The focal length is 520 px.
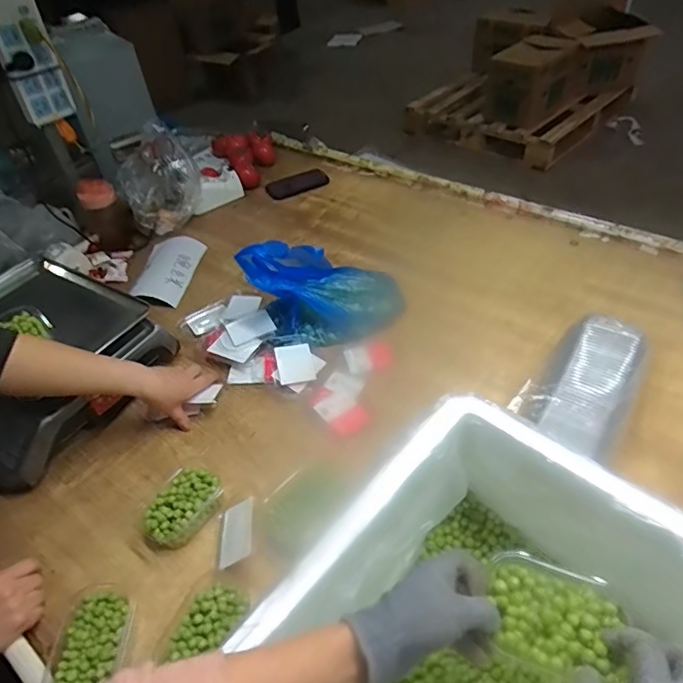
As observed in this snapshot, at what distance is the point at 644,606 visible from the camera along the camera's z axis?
459 mm

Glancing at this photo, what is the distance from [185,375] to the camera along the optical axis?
83.0cm

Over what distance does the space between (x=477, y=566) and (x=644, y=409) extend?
489 millimetres

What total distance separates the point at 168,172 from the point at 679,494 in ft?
3.782

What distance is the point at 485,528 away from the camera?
1.965 ft

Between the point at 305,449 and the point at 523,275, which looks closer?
the point at 305,449

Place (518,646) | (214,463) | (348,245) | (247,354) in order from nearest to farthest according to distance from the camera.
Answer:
(518,646) < (214,463) < (247,354) < (348,245)

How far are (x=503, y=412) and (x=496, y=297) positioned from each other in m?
0.509

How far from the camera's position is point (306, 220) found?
1249 mm

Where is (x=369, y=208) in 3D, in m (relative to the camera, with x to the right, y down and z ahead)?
(0.068, -0.331, 1.281)

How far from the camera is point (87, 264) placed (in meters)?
1.148

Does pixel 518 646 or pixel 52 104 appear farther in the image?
pixel 52 104

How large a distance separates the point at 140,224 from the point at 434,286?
0.674 metres

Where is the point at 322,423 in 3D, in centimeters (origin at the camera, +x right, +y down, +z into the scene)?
(-3.1, 13.0, 82.1)

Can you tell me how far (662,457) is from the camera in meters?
0.713

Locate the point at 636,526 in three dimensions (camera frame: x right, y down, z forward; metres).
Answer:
(0.241, 0.152, 0.422)

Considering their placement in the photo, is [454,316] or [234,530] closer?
[234,530]

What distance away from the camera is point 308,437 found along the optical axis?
0.804m

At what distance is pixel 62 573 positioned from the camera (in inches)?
26.97

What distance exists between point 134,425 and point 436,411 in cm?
52.9

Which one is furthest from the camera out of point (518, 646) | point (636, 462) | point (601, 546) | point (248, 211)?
point (248, 211)

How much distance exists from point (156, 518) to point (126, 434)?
0.195 meters

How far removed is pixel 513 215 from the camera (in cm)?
118.1
